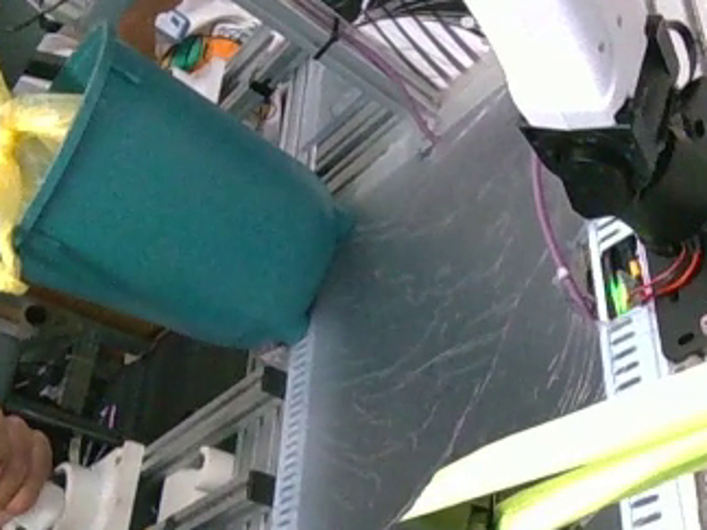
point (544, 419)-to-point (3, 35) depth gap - 42.2 centimetres
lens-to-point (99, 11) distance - 97.6 centimetres
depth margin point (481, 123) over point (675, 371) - 30.4 centimetres
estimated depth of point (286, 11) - 81.4 centimetres
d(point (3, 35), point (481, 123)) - 52.6 centimetres
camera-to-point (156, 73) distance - 80.4 centimetres
